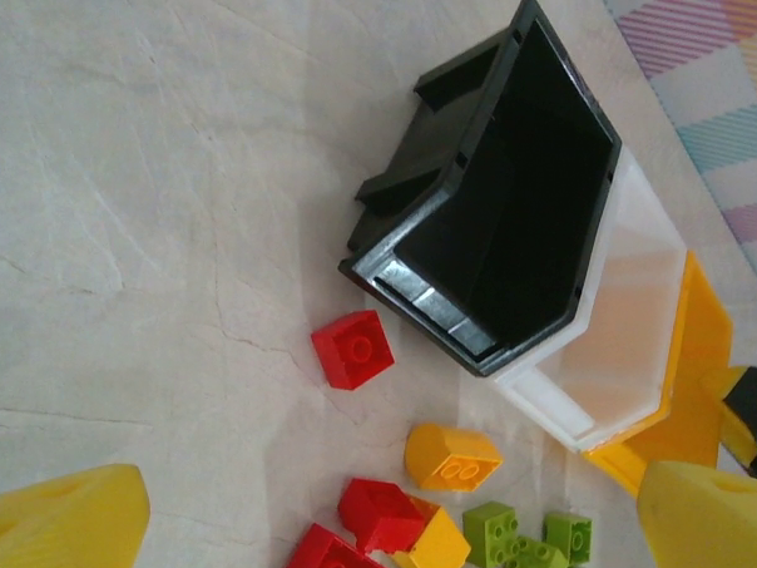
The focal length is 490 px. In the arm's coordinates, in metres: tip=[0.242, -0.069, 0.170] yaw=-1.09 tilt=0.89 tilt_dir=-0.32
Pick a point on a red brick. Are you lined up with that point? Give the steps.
Red brick: pixel (354, 350)
Where the gripper would land, going straight down: (150, 418)
Error right in the image ≈ 0.090 m
Error up in the image ≈ 0.028 m
Image right, in the arm's axes = (cos(yaw), sin(yaw)) = (cos(-1.09), sin(-1.09)) = (0.462, -0.887)
Image up, in the arm's axes = (-sin(yaw), cos(yaw)) = (0.887, 0.462)
Move = error right * image right + error up * image up = 0.090 * (0.462, -0.887) + 0.028 * (0.887, 0.462) = (0.066, -0.067) m
Target = tip + move = (0.242, -0.069) + (0.066, -0.067) = (0.308, -0.136) m
Distance to move = sqrt(0.066^2 + (-0.067)^2) = 0.094 m
Lined up (within 0.02 m)? 0.094 >= 0.02, so no
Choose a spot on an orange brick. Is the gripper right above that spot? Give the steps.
Orange brick: pixel (454, 458)
Where the gripper would land, going straight down: (150, 418)
Error right in the image ≈ 0.155 m
Error up in the image ≈ -0.032 m
Image right, in the arm's axes = (cos(yaw), sin(yaw)) = (cos(-1.09), sin(-1.09)) = (0.462, -0.887)
Image up, in the arm's axes = (-sin(yaw), cos(yaw)) = (0.887, 0.462)
Move = error right * image right + error up * image up = 0.155 * (0.462, -0.887) + (-0.032) * (0.887, 0.462) = (0.043, -0.152) m
Target = tip + move = (0.242, -0.069) + (0.043, -0.152) = (0.285, -0.221) m
Distance to move = sqrt(0.043^2 + (-0.152)^2) = 0.158 m
Lined up (within 0.02 m)? 0.158 >= 0.02, so no
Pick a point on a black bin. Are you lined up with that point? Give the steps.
Black bin: pixel (495, 213)
Where the gripper would land, going straight down: (150, 418)
Error right in the image ≈ 0.226 m
Error up in the image ≈ 0.128 m
Image right, in the arm's axes = (cos(yaw), sin(yaw)) = (cos(-1.09), sin(-1.09)) = (0.462, -0.887)
Image up, in the arm's axes = (-sin(yaw), cos(yaw)) = (0.887, 0.462)
Move = error right * image right + error up * image up = 0.226 * (0.462, -0.887) + 0.128 * (0.887, 0.462) = (0.218, -0.141) m
Target = tip + move = (0.242, -0.069) + (0.218, -0.141) = (0.460, -0.210) m
Distance to move = sqrt(0.218^2 + (-0.141)^2) = 0.260 m
Lined up (within 0.02 m)? 0.260 >= 0.02, so no
